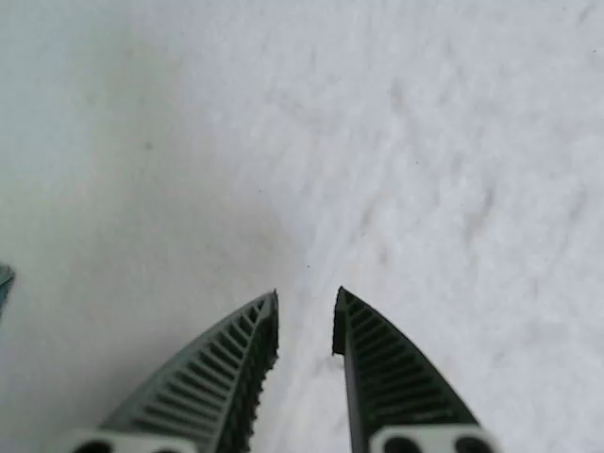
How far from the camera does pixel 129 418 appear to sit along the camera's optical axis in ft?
0.26

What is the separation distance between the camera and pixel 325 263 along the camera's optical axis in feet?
0.56

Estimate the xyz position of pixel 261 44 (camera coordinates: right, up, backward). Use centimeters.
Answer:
(-1.7, 7.9, -18.6)

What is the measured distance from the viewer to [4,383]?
0.19 m

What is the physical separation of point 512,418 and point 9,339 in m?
0.21

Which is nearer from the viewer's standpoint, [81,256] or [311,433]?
[311,433]

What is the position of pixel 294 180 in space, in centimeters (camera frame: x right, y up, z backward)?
(-0.3, 2.0, -17.7)

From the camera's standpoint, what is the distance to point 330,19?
182mm

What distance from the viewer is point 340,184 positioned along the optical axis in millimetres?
174

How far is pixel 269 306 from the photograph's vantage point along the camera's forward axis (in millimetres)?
121

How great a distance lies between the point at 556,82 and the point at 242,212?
0.13 m

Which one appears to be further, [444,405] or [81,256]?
[81,256]

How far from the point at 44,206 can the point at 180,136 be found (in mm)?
70

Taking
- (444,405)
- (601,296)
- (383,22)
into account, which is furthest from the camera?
(383,22)

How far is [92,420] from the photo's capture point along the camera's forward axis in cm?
17.9

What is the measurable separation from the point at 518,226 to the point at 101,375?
0.587 feet

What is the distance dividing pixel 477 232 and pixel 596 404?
7.3 centimetres

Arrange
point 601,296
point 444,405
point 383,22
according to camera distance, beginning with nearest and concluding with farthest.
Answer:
1. point 444,405
2. point 601,296
3. point 383,22

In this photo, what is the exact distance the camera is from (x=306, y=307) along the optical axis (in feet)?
0.56

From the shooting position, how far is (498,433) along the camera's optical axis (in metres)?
0.15

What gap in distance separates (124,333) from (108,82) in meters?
0.11

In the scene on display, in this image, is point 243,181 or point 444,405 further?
point 243,181

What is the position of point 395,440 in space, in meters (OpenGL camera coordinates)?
(0.016, -0.036, -0.073)
